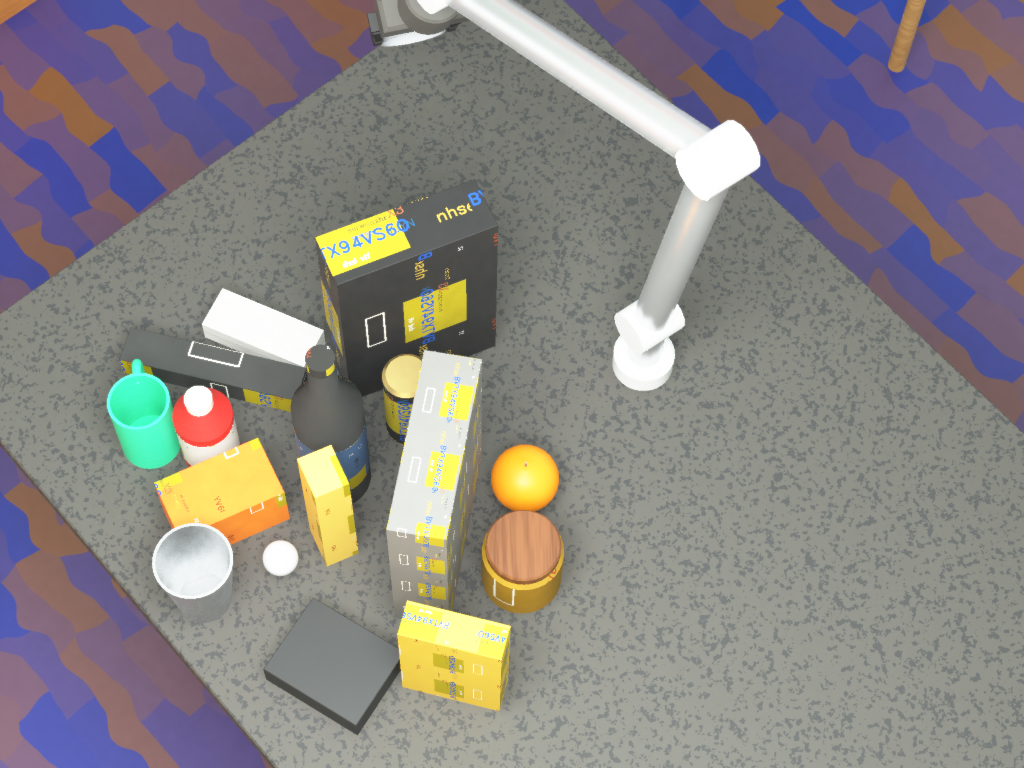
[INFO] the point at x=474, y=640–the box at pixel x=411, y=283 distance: 0.4 m
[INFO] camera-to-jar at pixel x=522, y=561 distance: 2.3 m
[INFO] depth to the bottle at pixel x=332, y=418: 2.2 m
